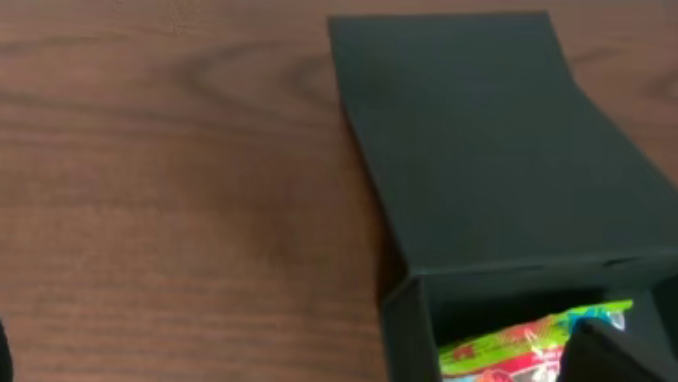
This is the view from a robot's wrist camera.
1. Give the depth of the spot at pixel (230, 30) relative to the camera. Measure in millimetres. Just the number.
479
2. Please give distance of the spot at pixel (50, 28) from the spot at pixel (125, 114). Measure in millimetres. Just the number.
102
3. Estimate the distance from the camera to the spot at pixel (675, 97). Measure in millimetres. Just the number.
532
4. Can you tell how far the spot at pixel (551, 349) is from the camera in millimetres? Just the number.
393
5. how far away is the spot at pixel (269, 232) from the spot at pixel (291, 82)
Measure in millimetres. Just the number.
125
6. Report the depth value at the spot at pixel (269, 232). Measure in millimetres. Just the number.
419
